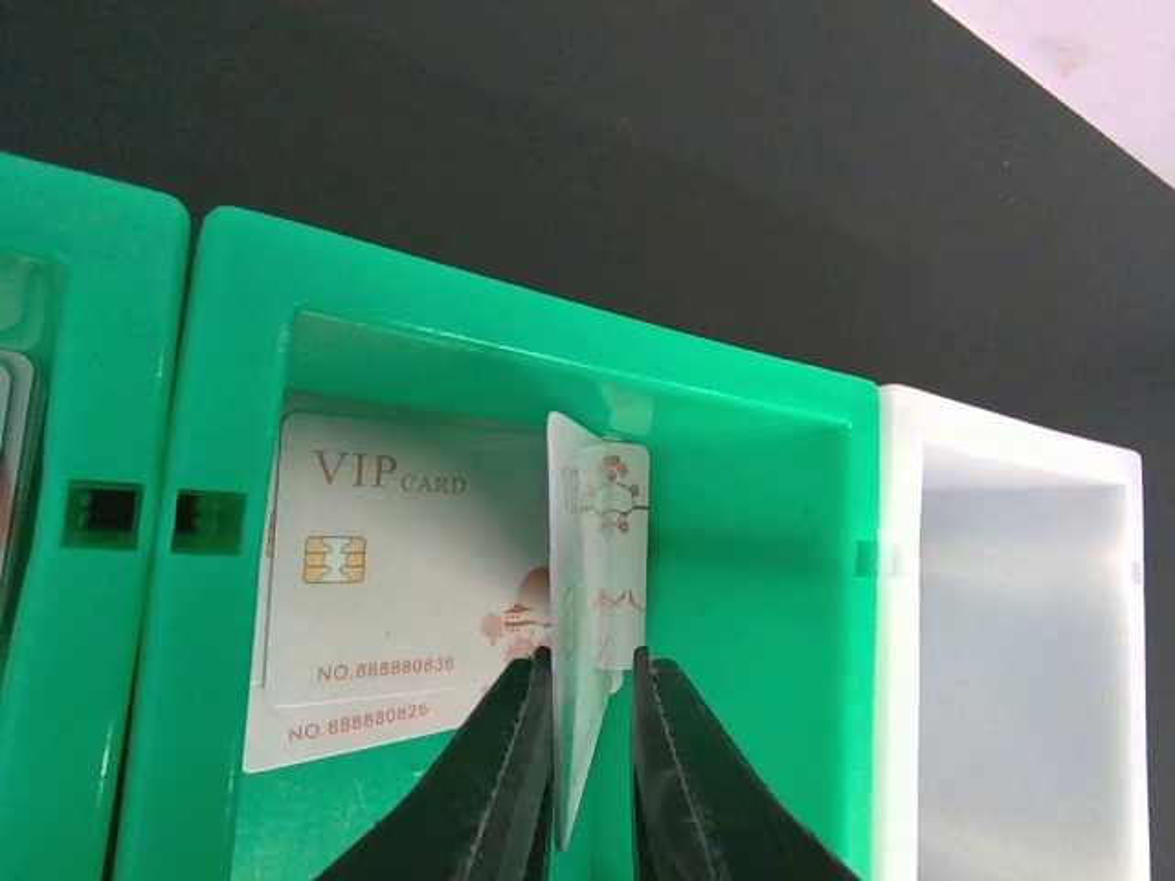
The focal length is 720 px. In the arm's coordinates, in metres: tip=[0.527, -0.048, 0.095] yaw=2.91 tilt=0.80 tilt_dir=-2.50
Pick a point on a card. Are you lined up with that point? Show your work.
Card: pixel (410, 586)
Going straight down, the gripper lands at: (435, 643)
Gap right in the image: about -0.006 m
Gap up in the image: about 0.011 m
Image right, in the arm's axes = (cos(yaw), sin(yaw)) = (cos(2.91), sin(2.91)) = (-0.973, 0.230)
Image up, in the arm's axes = (-sin(yaw), cos(yaw)) = (-0.230, -0.973)
Move = gap right * image right + gap up * image up = -0.006 * (-0.973, 0.230) + 0.011 * (-0.230, -0.973) = (0.003, -0.012) m
Target = tip + move = (0.527, -0.048) + (0.003, -0.012) = (0.530, -0.060) m
Length of the move = sqrt(0.003^2 + (-0.012)^2) = 0.012 m
Lined up (within 0.02 m)? 0.012 < 0.02, so yes
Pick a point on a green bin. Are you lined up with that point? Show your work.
Green bin: pixel (760, 441)
Going straight down, the gripper lands at: (435, 643)
Gap right in the image: about 0.054 m
Gap up in the image: about 0.041 m
Image right, in the arm's axes = (cos(yaw), sin(yaw)) = (cos(2.91), sin(2.91)) = (-0.973, 0.230)
Image up, in the arm's axes = (-sin(yaw), cos(yaw)) = (-0.230, -0.973)
Move = gap right * image right + gap up * image up = 0.054 * (-0.973, 0.230) + 0.041 * (-0.230, -0.973) = (-0.062, -0.027) m
Target = tip + move = (0.527, -0.048) + (-0.062, -0.027) = (0.465, -0.075) m
Length of the move = sqrt((-0.062)^2 + (-0.027)^2) = 0.068 m
Lined up (within 0.02 m)? 0.068 >= 0.02, so no
